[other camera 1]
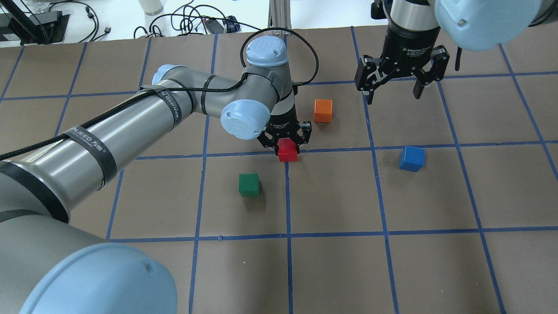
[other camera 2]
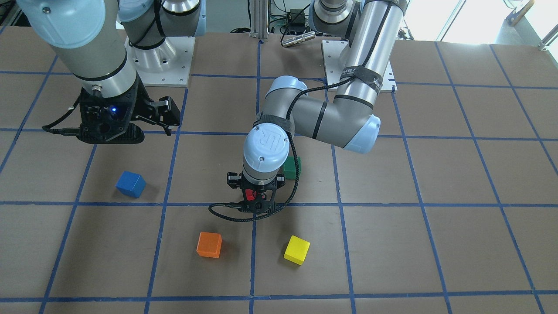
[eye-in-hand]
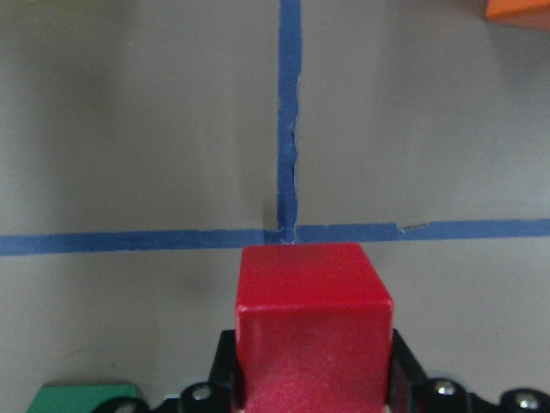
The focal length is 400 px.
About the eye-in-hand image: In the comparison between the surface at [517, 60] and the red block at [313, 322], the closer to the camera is the red block at [313, 322].
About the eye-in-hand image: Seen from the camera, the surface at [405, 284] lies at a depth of 208 millimeters.
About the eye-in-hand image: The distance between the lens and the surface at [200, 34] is 162 millimeters.
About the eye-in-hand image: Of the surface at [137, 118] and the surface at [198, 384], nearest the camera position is the surface at [198, 384].
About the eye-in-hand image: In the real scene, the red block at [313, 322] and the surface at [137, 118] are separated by 112 millimeters, point to point.
